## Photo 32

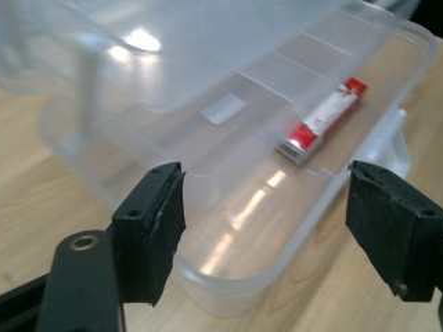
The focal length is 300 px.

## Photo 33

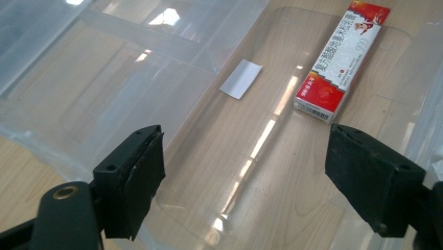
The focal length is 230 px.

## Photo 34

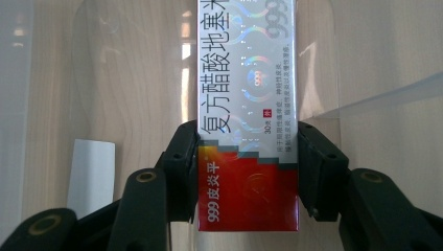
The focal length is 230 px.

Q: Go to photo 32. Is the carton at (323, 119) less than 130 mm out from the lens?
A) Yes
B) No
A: B)
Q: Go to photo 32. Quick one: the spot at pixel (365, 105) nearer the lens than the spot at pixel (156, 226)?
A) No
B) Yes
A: A)
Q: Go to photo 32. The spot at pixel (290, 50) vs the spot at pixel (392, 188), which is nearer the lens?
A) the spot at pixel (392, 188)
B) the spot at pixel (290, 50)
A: A)
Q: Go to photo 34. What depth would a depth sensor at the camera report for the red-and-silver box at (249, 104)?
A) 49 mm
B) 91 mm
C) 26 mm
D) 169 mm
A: B)
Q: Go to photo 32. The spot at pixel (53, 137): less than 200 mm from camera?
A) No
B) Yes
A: A)
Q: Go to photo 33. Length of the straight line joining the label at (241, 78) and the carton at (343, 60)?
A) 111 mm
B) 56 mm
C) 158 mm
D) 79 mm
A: A)
